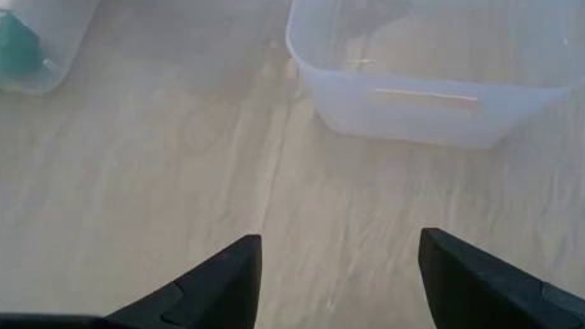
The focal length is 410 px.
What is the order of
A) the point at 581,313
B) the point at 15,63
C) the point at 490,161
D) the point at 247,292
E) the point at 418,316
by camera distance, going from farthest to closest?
the point at 15,63, the point at 490,161, the point at 418,316, the point at 247,292, the point at 581,313

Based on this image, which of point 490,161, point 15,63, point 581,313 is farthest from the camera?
point 15,63

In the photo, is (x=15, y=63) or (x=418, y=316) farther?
(x=15, y=63)

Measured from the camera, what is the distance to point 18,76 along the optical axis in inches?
11.35

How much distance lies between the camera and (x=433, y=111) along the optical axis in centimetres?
21.3

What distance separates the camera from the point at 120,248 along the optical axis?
0.853 ft

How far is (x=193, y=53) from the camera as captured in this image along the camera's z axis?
12.12 inches

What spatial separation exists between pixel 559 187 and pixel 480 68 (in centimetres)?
9.0

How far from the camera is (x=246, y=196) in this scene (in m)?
0.26

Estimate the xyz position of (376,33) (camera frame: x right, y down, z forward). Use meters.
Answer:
(0.059, -0.092, 0.293)

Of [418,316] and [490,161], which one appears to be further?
[490,161]

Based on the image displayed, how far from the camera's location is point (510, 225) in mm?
235

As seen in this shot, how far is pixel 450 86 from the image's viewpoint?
18.4 centimetres

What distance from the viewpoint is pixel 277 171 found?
0.27 metres

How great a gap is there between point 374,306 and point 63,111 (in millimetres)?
258

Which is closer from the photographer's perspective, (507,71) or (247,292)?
(247,292)

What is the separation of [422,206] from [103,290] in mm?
203

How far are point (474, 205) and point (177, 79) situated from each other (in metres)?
0.22

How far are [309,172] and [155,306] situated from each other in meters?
0.20

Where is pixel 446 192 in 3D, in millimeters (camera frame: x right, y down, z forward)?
(92, 17, 247)

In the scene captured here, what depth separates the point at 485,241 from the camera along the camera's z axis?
0.23 meters

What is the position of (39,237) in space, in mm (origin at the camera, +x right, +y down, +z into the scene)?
(-170, 49, 270)

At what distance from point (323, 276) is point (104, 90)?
0.692 ft
